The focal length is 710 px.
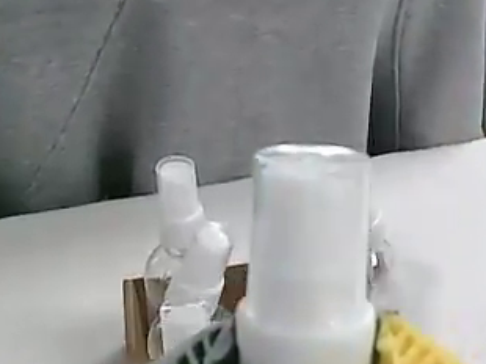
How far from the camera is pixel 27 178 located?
1.735 feet

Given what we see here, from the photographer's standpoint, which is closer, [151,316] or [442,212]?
[151,316]

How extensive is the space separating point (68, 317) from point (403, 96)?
1.008 feet

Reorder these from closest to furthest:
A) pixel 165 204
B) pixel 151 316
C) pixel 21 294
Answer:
pixel 165 204 < pixel 151 316 < pixel 21 294

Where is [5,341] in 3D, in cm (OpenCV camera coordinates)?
(-14.2, 9.6, 44.6)

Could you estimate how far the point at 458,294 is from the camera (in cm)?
45.8

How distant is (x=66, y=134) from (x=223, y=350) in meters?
0.42

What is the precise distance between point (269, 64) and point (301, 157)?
396 millimetres

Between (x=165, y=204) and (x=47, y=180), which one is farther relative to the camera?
(x=47, y=180)

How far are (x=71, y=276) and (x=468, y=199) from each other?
0.29 m

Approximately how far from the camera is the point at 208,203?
532 mm

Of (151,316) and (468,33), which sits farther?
(468,33)

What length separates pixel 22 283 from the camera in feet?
1.59

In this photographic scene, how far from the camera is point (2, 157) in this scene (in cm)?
51.5

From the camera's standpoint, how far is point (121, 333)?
0.45 metres

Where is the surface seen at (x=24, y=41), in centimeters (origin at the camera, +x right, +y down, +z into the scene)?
(-13.6, -8.8, 46.3)

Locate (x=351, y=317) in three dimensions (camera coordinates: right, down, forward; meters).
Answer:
(0.018, 0.022, 0.114)

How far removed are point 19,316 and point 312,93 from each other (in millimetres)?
251

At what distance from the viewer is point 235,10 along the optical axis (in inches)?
18.60

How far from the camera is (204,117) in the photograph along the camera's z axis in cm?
51.1

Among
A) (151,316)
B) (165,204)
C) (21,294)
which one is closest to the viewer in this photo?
(165,204)

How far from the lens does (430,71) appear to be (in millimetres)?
556

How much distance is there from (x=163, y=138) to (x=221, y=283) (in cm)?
23.0
